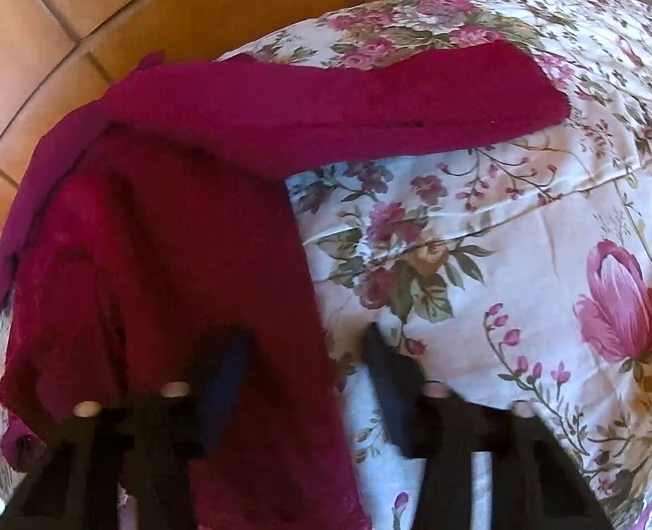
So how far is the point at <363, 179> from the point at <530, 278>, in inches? 3.8
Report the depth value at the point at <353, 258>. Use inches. 5.3
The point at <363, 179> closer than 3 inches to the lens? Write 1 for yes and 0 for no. 0
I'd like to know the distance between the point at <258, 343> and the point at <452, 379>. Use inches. 3.0
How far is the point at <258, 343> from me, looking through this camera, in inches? 4.6
